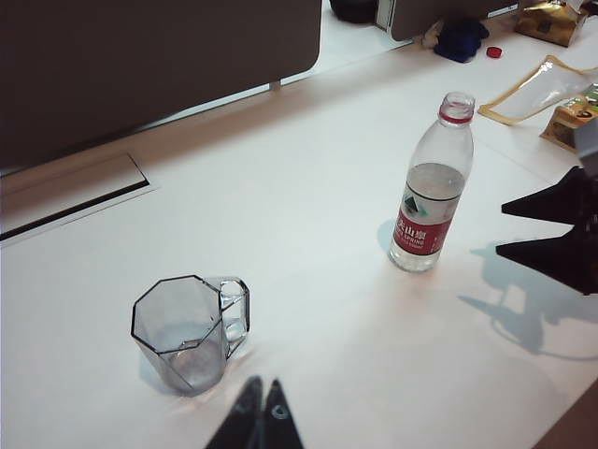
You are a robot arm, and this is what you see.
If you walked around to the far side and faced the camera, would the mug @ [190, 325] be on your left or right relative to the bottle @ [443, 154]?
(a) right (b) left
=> a
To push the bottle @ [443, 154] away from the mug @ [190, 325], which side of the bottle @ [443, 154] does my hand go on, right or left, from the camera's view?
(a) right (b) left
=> b
